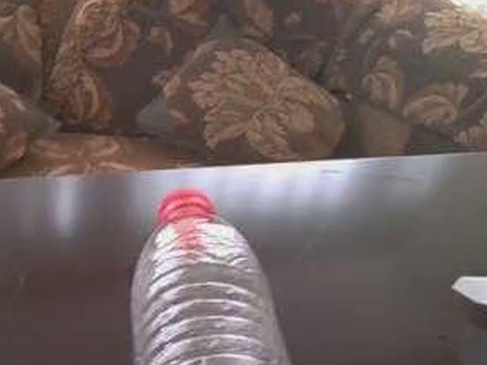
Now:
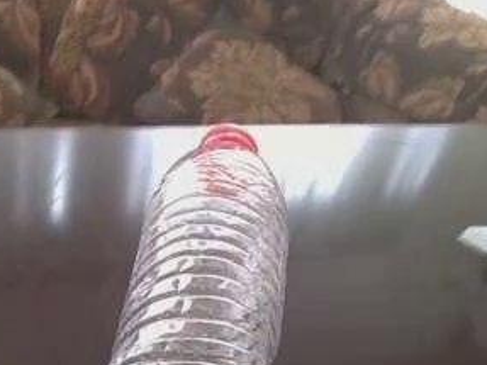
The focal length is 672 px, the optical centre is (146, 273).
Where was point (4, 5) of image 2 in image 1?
[4, 21]
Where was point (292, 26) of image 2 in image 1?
[294, 32]
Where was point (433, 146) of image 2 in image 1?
[429, 180]
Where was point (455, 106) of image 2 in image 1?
[459, 112]
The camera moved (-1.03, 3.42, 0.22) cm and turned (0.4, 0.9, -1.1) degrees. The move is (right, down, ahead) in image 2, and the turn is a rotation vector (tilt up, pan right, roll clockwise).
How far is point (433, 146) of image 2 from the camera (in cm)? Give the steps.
Match in image 1: (429, 180)
Lens distortion: small
With the camera's turn undone = (429, 180) rotated by (-0.4, -0.9, 1.1) degrees = (418, 191)
Shift in y = 191 - 146 = 45 px
Pixels from centre = 191 - 273 = -82 px
Depth = (focal length * move down - pixels from centre * move ahead) / shift = (672 * 3.42 - (-82) * 0.22) / 45 = (2298.24 - (-18.04)) / 45 = 2316.28 / 45 = 51.5 cm
